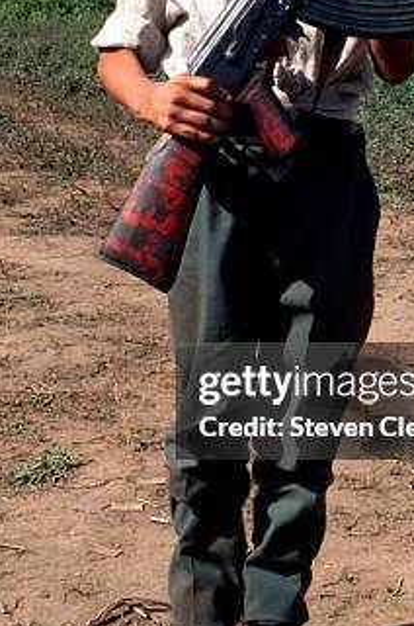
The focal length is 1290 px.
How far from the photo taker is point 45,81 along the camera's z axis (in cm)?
1150

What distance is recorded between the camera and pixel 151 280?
2255 millimetres

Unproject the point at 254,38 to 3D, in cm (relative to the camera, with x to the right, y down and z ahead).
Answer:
(8, -47, 219)

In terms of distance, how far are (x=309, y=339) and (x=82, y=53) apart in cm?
1140

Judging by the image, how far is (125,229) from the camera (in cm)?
225

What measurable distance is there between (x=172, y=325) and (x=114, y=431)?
1.48 metres

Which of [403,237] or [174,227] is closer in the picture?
[174,227]

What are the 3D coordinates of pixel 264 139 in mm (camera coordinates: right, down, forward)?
(98, -295, 2184)

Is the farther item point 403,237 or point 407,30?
point 403,237

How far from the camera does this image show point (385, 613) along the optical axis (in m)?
2.84

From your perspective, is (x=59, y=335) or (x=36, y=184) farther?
(x=36, y=184)

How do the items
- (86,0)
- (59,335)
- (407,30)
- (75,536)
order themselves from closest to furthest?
(407,30)
(75,536)
(59,335)
(86,0)

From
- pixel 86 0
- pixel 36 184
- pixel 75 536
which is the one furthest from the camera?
pixel 86 0

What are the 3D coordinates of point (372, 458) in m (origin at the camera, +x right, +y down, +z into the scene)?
(0.47, 0.42, 3.71)

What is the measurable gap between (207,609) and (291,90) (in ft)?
3.18

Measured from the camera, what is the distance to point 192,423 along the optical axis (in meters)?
2.34

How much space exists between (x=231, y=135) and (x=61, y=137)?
685 cm

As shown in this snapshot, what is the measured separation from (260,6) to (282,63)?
0.15 meters

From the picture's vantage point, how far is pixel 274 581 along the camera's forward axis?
2423mm

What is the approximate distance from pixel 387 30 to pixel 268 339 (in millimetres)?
616

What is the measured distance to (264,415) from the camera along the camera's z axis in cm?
237

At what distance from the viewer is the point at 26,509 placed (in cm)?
334

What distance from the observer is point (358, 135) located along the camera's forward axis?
7.67 feet
